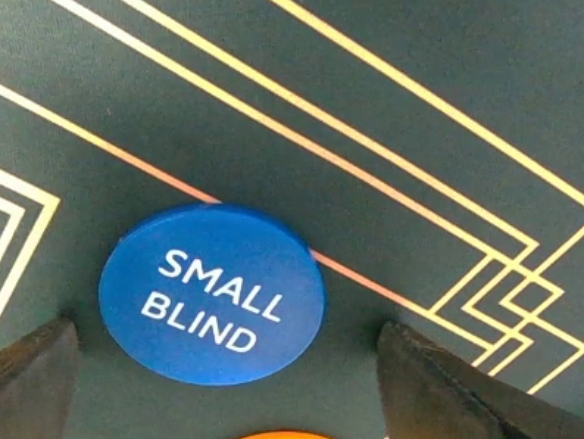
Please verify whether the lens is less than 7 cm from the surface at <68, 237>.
no
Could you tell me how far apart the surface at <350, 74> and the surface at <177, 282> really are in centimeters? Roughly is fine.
5
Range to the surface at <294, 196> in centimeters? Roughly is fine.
13
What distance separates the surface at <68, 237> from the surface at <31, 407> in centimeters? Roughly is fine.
4
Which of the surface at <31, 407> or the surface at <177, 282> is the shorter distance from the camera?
surface at <31, 407>
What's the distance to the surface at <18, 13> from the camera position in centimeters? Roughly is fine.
11
